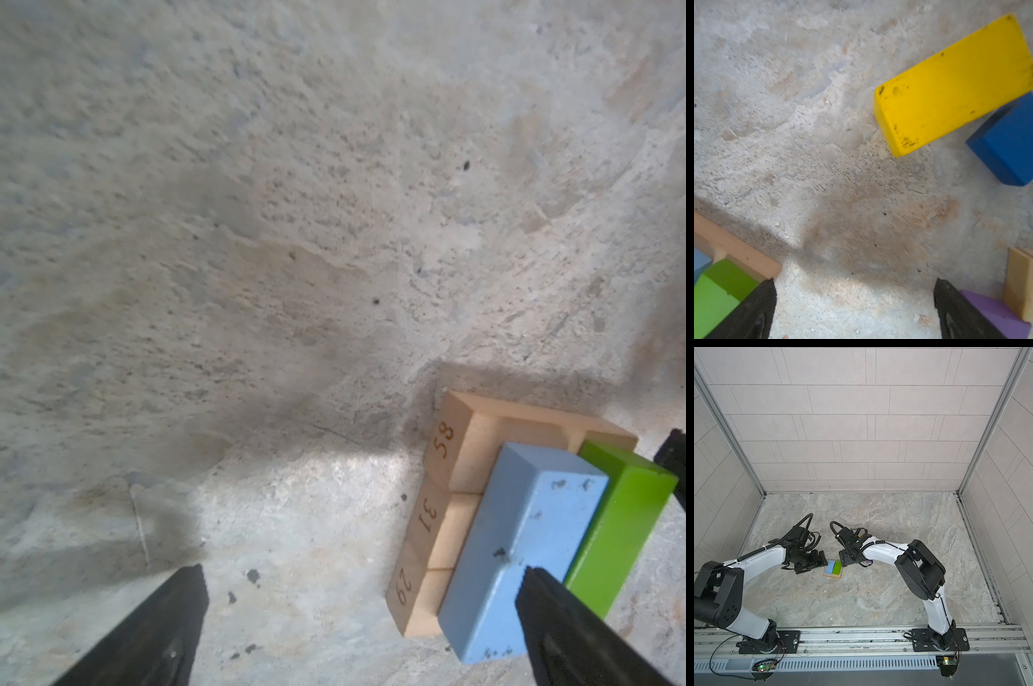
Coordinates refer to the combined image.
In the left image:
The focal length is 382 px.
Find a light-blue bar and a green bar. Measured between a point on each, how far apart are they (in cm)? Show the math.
Light-blue bar: at (523, 535), depth: about 10.4 cm
Green bar: at (618, 516), depth: about 11.7 cm
Gap across the image: about 3.5 cm
Depth gap = 11.7 - 10.4 = 1.3 cm
Total distance = sqrt(gap across the image^2 + depth gap^2) = sqrt(3.5^2 + 1.3^2) = 3.7 cm
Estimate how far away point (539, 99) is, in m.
0.099
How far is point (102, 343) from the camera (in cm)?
8.1
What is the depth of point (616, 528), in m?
0.119
